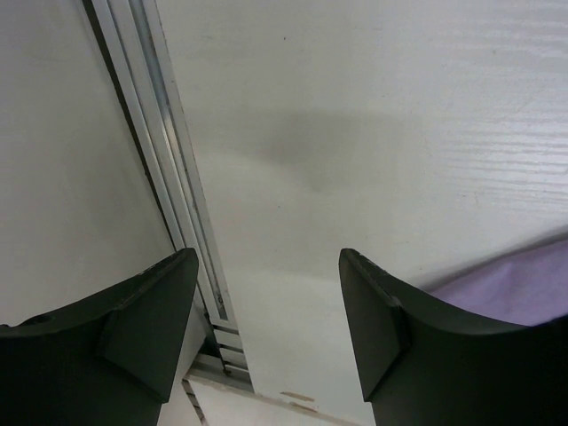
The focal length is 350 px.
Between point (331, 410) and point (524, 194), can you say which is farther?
point (331, 410)

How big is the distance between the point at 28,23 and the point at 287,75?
14.4 cm

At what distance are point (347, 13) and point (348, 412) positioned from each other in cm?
30.2

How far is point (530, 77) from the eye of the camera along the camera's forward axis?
11.9 cm

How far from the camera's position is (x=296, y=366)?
282 millimetres

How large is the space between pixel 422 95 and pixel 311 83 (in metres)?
0.044

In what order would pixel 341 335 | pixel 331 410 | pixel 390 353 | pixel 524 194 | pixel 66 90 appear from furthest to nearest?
pixel 331 410 → pixel 341 335 → pixel 66 90 → pixel 524 194 → pixel 390 353

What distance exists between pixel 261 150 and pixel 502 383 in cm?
14.2

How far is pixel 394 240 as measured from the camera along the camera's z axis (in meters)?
0.178

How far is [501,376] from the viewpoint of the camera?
1.82 inches

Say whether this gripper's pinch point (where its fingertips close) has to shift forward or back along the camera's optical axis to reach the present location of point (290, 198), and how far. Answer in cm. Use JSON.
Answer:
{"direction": "forward", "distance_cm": 3.3}

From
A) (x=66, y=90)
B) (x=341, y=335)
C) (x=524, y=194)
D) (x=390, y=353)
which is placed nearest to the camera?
(x=390, y=353)

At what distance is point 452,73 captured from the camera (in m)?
0.126

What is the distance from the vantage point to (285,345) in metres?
0.269

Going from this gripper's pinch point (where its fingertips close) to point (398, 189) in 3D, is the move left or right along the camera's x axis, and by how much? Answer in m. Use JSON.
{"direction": "right", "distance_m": 0.061}

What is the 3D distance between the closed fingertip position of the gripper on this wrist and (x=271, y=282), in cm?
8.3

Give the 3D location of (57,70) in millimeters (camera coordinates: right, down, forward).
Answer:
(-127, -85, 197)

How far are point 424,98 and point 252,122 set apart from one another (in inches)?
2.97

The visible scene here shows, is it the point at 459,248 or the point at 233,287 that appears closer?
the point at 459,248

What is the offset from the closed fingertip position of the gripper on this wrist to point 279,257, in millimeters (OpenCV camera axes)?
(6, 8, 63)

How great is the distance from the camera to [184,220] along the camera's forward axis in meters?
0.243

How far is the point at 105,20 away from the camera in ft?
0.600

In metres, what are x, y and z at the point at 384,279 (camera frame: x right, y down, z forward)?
(0.032, 0.018, 0.103)

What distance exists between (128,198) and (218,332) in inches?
5.82

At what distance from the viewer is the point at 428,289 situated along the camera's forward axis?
0.188 meters

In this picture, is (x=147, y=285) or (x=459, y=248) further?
(x=459, y=248)

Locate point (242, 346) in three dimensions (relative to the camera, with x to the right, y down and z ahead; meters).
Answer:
(-0.029, 0.108, 0.290)
